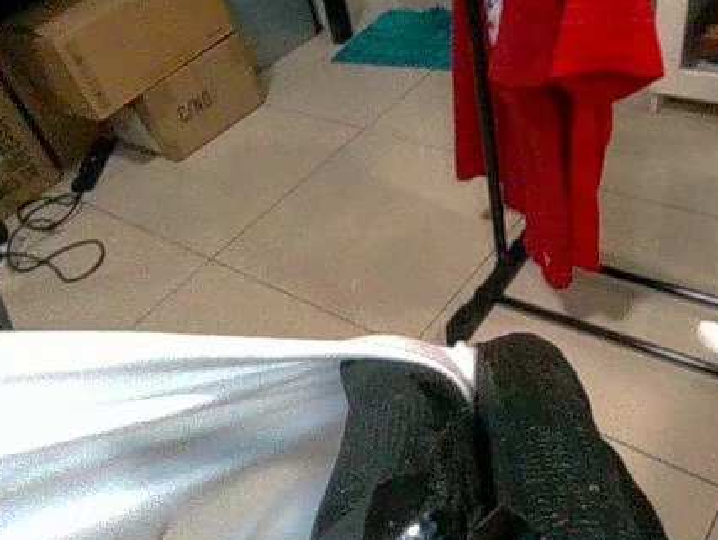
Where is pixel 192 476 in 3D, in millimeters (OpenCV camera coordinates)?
(-25, 32, 103)

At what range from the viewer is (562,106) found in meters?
0.847

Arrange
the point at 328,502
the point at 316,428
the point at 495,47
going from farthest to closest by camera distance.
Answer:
the point at 495,47
the point at 316,428
the point at 328,502

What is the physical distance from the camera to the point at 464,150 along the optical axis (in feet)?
3.825

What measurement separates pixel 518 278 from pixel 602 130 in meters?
0.392

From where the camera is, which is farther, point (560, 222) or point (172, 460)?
point (560, 222)

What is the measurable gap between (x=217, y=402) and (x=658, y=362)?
3.424 feet

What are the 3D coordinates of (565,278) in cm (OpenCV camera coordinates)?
(32.2, 1.3, 102.5)

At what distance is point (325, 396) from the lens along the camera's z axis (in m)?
0.089

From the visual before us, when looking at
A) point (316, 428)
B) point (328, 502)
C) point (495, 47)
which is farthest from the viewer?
point (495, 47)

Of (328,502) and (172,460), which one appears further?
(172,460)

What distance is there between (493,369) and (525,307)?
3.614ft

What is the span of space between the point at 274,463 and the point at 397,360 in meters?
0.032

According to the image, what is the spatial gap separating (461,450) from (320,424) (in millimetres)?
31

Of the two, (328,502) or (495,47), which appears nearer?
(328,502)

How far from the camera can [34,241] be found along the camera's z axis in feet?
5.431

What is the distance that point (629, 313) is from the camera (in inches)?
42.99

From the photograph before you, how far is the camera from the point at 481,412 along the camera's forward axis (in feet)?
0.245

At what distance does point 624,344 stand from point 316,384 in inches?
41.40

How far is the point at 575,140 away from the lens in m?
0.855

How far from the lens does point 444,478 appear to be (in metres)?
0.061

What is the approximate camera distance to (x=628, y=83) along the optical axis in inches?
28.87

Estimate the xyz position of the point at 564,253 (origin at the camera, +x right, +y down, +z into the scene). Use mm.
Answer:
(306, -25, 984)
